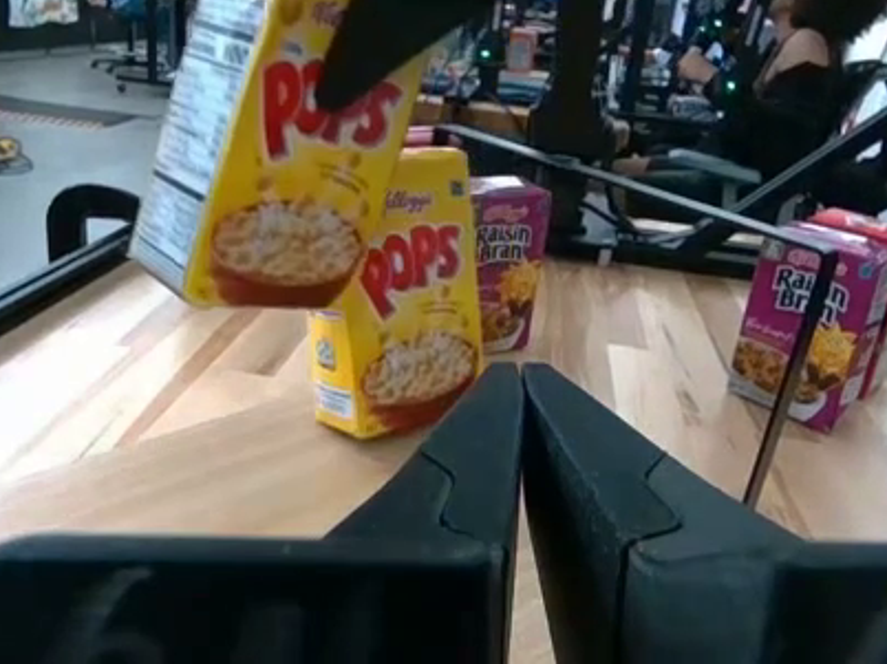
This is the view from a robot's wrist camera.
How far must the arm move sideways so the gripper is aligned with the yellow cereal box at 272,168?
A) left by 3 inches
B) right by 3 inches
A
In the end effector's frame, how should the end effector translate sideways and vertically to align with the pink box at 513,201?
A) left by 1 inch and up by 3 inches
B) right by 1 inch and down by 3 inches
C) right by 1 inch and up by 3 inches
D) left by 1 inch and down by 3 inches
B
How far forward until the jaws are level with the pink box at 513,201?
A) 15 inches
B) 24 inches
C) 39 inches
A
